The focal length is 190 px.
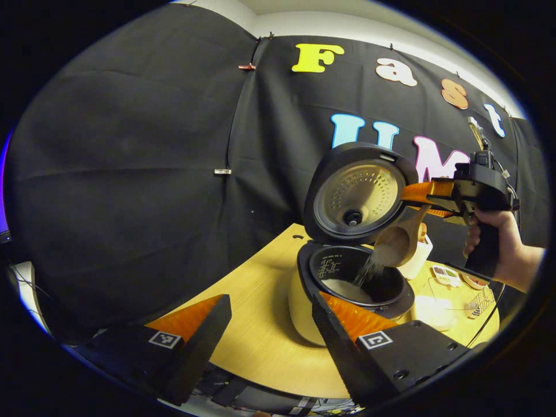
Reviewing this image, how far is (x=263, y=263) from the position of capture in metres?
0.559

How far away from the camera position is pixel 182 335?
2.62 inches

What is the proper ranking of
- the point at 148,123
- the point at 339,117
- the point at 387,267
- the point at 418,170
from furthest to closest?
1. the point at 339,117
2. the point at 418,170
3. the point at 148,123
4. the point at 387,267

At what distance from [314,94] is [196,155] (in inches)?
27.13

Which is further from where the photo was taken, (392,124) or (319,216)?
(392,124)

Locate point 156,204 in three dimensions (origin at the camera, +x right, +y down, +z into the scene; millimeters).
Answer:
(-460, -22, 597)

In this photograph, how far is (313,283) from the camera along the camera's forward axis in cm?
28.0

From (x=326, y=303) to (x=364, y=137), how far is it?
0.864m

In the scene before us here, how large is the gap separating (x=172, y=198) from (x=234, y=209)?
383 mm

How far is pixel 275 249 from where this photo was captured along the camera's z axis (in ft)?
2.171

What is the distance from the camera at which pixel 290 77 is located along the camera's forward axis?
2.633ft

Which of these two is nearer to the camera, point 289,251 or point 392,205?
point 392,205

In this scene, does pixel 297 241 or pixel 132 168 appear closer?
pixel 132 168

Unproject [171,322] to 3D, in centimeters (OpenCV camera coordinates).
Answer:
(-6.5, 7.9, 7.8)

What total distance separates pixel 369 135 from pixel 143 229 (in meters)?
1.064

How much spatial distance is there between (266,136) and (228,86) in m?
0.384

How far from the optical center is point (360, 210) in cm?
38.4

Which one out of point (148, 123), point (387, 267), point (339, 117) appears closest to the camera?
point (387, 267)

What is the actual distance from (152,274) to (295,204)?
769 mm

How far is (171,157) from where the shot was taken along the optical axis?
1.997 feet

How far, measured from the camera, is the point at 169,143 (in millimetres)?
582

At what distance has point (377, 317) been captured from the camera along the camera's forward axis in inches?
3.36

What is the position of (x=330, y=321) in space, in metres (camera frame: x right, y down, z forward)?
(0.033, 0.080, 0.092)
